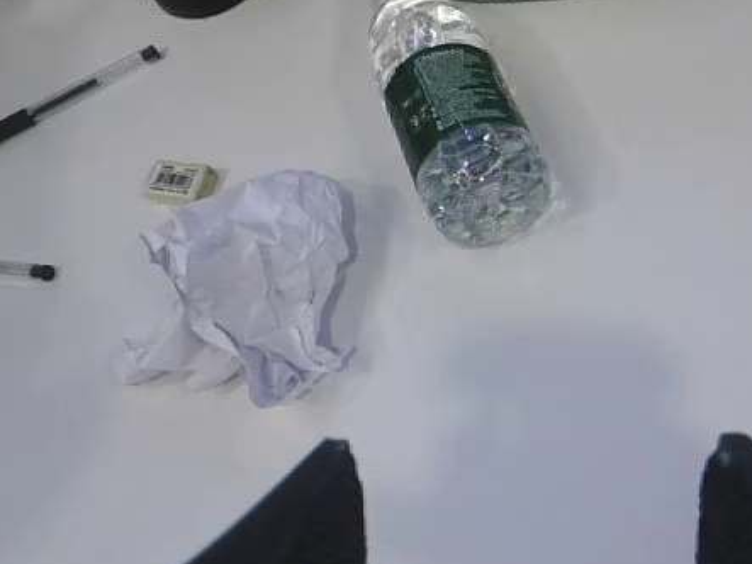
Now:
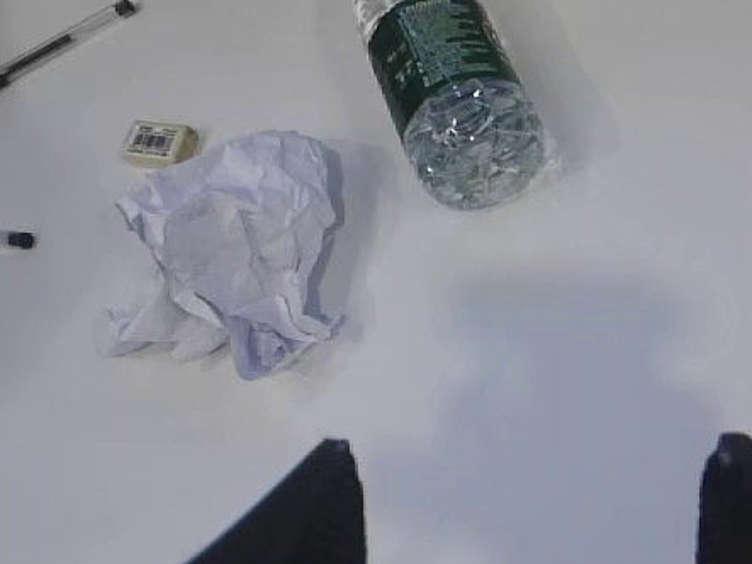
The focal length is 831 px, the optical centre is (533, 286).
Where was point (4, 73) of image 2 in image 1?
[31, 114]
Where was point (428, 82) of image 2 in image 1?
[441, 126]
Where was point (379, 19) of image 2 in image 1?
[395, 67]
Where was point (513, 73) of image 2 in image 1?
[521, 119]
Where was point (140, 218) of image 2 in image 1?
[164, 249]
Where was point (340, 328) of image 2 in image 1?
[350, 360]
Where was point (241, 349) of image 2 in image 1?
[255, 378]
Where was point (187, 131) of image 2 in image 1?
[207, 171]
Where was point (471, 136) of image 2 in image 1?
[480, 177]
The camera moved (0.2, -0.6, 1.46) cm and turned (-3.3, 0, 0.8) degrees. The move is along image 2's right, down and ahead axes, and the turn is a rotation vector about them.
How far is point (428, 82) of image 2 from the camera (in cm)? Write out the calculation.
In image 1: (441, 126)
Lens distortion: small
Corrected for the turn = (441, 126) rotated by (3.3, 0, -0.8) degrees = (437, 77)
Parallax in x = 437 - 428 = 9 px, too small to triangulate
Estimated depth: about 34.8 cm
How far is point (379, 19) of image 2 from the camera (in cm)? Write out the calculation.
In image 1: (395, 67)
Lens distortion: small
Corrected for the turn = (395, 67) rotated by (3.3, 0, -0.8) degrees = (389, 17)
Parallax in x = 389 - 379 = 10 px
Pixels from centre = 389 - 533 = -144 px
Depth = (focal length * move right - pixels from centre * move ahead) / parallax = (831 * 0.2 - (-144) * 1.46) / 10 = (166.2 - (-210.24)) / 10 = 376.44 / 10 = 37.6 cm
